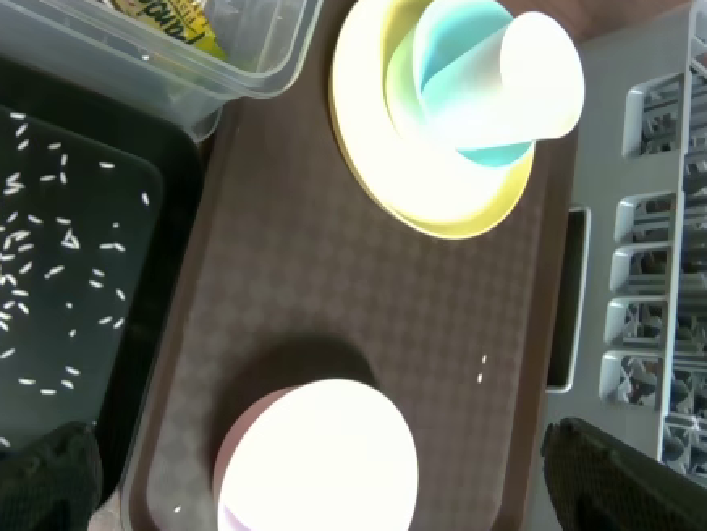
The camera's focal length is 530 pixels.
**Question:** How far is the black tray located at 128,180 from the spot at pixel 52,288 in centimeters?
**Answer:** 6.7

**Question:** What's nearer the camera in this picture, the spot at pixel 68,52 or the spot at pixel 52,288?
**Answer:** spot at pixel 68,52

**Question:** Can you measure the spot at pixel 78,305 to the spot at pixel 68,52 in centimeters?
**Answer:** 12.0

**Question:** Depth of the black tray located at 128,180 from the viewer in centimeters?
**Answer:** 27.0

**Question:** Depth reading at the spot at pixel 400,175 in centimeters?
**Answer:** 36.8

**Question:** Which of the spot at pixel 78,305 and the spot at pixel 423,248 is at the greater distance from the camera?
**Answer:** spot at pixel 423,248

